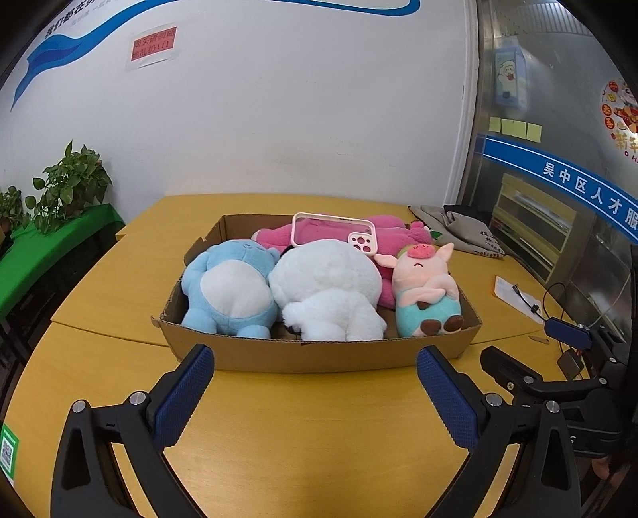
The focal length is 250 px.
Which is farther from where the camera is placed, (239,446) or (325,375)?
(325,375)

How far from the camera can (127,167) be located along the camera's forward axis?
2.664 feet

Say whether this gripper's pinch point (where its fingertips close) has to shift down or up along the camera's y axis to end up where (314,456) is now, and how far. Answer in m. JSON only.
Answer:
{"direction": "down", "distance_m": 0.170}

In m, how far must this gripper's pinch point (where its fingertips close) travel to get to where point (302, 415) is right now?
0.19

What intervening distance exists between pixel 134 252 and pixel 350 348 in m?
0.60

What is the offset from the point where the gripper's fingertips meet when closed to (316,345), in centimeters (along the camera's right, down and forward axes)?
(0.2, 4.4, 13.4)

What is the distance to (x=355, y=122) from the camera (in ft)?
2.75

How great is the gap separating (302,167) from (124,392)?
95.2cm

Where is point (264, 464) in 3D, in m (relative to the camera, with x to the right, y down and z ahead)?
(-0.056, 0.208, 0.206)

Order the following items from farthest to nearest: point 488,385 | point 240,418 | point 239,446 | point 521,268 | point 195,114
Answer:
point 195,114, point 521,268, point 488,385, point 240,418, point 239,446

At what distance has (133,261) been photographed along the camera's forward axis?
49.0cm

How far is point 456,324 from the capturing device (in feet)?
0.90

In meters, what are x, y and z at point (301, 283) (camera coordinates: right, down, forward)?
(-0.017, 0.011, 0.312)

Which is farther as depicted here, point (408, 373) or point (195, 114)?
point (195, 114)

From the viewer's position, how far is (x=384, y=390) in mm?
302

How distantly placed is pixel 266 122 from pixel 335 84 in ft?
1.03

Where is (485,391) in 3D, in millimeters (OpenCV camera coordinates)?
(273, 187, 289)

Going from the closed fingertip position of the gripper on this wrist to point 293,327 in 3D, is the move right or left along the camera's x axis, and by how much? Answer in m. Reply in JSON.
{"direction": "left", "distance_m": 0.026}

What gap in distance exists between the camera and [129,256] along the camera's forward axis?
50.6 centimetres

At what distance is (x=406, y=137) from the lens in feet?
2.88

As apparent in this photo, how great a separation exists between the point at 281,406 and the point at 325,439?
6.9cm

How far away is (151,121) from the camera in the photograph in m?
0.72

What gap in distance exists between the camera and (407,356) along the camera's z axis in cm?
31.0

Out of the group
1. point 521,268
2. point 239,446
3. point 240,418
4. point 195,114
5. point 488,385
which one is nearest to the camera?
point 239,446

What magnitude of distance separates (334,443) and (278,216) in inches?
18.13

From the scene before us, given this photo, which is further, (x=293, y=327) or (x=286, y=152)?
(x=286, y=152)

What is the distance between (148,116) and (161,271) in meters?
0.80
